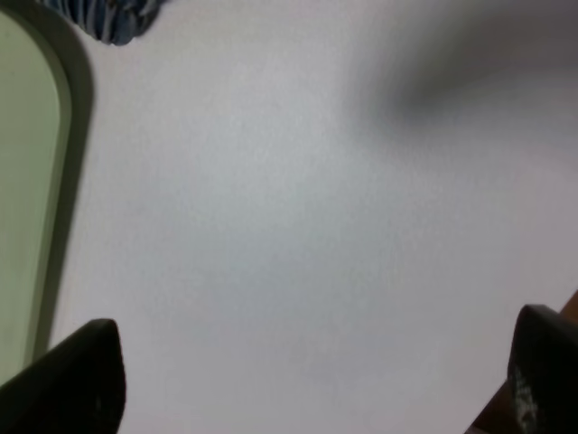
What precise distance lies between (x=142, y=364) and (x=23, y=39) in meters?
0.161

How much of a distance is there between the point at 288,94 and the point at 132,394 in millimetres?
185

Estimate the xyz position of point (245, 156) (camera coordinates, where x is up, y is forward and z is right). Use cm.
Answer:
(2.3, 21.8, -1.7)

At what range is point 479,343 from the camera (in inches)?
8.78

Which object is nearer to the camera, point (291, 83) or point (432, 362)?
point (291, 83)

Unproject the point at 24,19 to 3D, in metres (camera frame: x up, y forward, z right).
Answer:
(0.076, 0.216, -0.103)

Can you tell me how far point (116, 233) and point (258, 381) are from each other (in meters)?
0.096

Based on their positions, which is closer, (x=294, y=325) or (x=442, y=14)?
(x=442, y=14)

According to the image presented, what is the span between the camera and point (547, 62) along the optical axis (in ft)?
0.575

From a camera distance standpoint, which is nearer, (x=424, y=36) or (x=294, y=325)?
(x=424, y=36)

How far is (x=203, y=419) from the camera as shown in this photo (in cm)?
28.6

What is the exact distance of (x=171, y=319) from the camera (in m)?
0.264

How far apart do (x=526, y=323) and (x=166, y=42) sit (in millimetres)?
162

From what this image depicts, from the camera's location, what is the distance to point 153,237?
24.7 centimetres

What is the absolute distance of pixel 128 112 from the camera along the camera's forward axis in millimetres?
224

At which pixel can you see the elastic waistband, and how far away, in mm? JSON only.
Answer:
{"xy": [113, 18], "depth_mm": 195}

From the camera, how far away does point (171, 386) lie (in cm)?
28.2

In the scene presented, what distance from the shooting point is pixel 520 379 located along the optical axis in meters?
0.102
